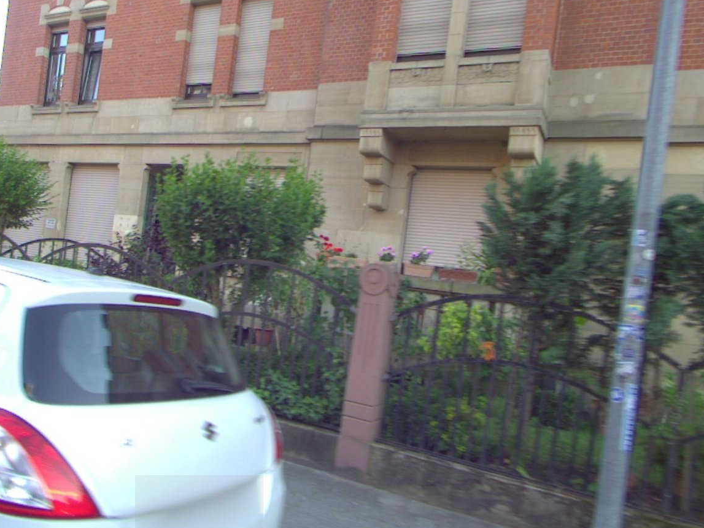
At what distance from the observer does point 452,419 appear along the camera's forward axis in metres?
4.89

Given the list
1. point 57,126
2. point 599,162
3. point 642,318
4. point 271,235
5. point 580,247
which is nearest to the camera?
point 642,318

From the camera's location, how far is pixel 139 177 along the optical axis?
546 inches

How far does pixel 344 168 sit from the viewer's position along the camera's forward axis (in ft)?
38.0

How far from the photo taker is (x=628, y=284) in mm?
4603

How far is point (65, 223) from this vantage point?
14.9 metres

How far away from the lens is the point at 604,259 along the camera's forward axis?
15.2ft

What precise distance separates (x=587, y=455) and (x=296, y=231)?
11.4 feet

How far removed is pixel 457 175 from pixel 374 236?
1.73 meters

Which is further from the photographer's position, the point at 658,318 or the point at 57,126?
the point at 57,126

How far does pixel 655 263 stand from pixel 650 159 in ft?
2.11

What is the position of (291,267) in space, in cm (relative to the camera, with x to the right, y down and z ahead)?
(-61, 4, 593)

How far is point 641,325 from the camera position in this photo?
165 inches

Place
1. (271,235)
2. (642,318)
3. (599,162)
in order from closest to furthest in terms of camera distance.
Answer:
1. (642,318)
2. (599,162)
3. (271,235)

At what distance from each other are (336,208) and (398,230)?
1.29m

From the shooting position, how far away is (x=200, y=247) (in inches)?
233

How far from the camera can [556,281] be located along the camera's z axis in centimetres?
499

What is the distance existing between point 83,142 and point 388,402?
39.8 ft

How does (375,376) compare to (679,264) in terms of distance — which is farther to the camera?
(375,376)

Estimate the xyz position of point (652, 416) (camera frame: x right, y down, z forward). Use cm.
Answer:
(215, 108, 475)

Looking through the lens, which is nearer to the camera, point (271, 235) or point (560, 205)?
point (560, 205)

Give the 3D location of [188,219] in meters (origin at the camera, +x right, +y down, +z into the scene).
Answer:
(-1.62, -0.43, 5.83)

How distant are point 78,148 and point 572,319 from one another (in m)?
13.6
